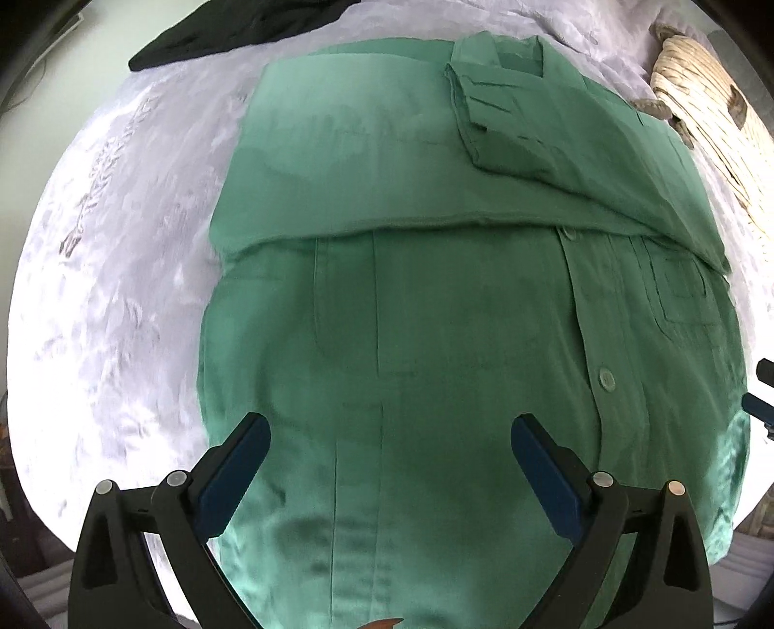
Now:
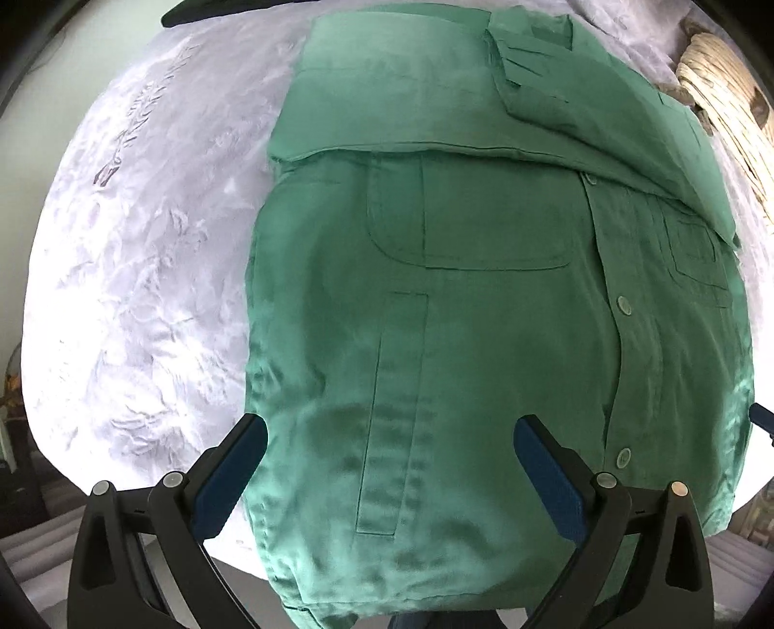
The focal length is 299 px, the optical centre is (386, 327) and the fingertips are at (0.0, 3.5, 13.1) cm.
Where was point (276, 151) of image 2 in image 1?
[218, 239]
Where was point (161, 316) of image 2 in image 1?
[128, 411]
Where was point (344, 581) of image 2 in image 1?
out of view
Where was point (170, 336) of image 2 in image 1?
[138, 432]
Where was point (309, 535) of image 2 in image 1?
[287, 625]
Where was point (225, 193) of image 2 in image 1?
[174, 283]
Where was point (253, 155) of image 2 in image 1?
[199, 238]
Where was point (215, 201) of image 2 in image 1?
[166, 292]
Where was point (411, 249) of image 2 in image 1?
[363, 355]
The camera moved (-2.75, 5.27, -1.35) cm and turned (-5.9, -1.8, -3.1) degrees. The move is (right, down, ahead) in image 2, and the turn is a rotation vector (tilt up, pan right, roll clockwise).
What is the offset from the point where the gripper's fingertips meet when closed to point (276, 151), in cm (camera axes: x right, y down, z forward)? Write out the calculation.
Match in image 1: (218, 239)
Lens distortion: too large to triangulate
Depth by eye: about 21.6 cm
Right of the camera: about -9.6 cm
Down from the camera: about -15.3 cm
Offset = (right, down, depth) - fingertips = (-9.6, -15.3, 21.6) - (0.0, 3.5, 13.1) = (-9.6, -18.8, 8.5) cm
Would the fingertips close on that exact spot? no
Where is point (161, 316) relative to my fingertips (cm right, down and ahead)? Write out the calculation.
Match in image 1: (128, 411)
Lens distortion: too large to triangulate
Depth by eye: about 20.8 cm
Right of the camera: about -19.8 cm
Down from the camera: about -1.0 cm
Offset = (right, down, depth) - fingertips = (-19.8, -1.0, 20.8) - (0.0, 3.5, 13.1) = (-19.8, -4.5, 7.7) cm
Would the fingertips close on that exact spot? no
